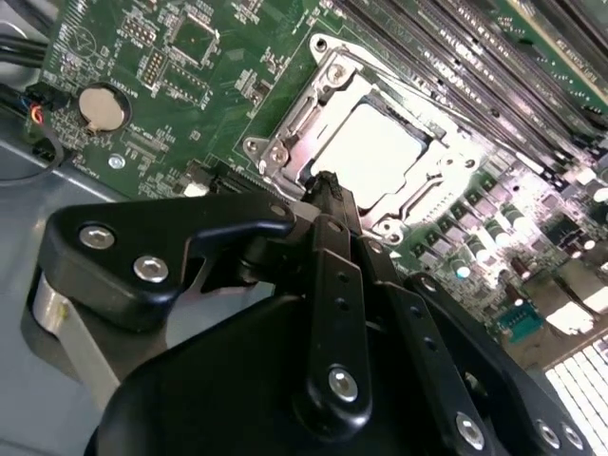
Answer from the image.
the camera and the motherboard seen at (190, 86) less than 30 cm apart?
yep
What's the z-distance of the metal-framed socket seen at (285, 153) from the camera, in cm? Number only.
18.3
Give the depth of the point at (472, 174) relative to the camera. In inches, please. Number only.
7.6
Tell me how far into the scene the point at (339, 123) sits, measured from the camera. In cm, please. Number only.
17.3
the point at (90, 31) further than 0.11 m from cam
yep
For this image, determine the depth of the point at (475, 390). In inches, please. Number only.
3.8
